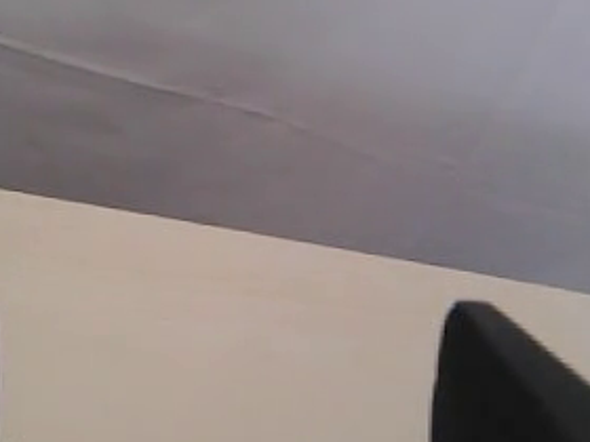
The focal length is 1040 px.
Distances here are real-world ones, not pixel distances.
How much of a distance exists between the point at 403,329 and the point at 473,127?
365 mm

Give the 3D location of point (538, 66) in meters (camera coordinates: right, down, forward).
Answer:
(0.195, -0.125, 0.852)

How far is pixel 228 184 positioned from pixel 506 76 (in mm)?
265

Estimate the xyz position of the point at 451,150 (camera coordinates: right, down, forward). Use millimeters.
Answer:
(135, -62, 917)

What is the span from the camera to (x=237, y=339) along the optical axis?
21.03 inches

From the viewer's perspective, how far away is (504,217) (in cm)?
97.0

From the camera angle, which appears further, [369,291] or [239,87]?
[239,87]

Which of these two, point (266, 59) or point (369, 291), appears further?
point (266, 59)

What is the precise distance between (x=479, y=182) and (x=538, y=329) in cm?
35.1

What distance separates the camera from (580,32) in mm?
829

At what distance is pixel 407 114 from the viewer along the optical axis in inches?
35.10

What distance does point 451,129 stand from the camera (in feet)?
2.954

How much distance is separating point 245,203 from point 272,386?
46.4 centimetres

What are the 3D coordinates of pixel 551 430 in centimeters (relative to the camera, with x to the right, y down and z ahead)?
(2.2, 1.8, 9.4)

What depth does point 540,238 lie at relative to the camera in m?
0.985

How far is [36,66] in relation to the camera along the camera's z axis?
2.843 feet

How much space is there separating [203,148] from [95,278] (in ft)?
1.305

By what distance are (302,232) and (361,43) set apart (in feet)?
0.728

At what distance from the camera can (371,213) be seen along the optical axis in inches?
38.30

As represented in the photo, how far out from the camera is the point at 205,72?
0.868m

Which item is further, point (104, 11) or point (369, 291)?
point (104, 11)
